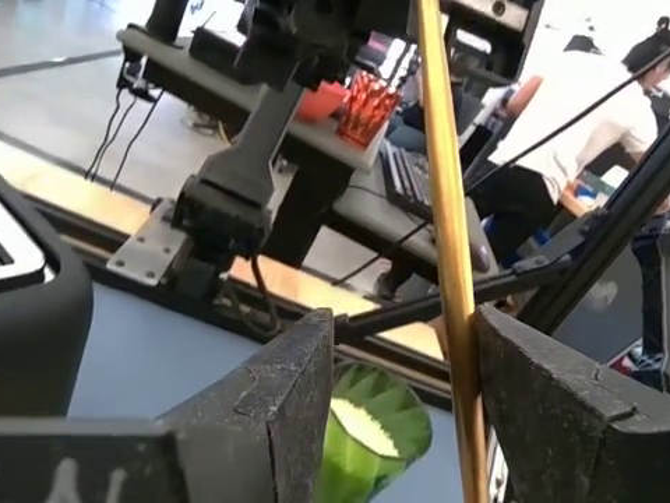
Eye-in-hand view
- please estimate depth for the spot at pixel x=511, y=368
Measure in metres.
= 0.080
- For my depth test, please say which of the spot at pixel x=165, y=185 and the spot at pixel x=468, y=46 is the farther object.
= spot at pixel x=165, y=185
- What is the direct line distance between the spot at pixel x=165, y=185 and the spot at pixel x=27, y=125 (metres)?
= 0.699
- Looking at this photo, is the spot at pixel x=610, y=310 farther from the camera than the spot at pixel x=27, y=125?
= no
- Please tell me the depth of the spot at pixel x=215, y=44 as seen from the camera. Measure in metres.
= 0.753
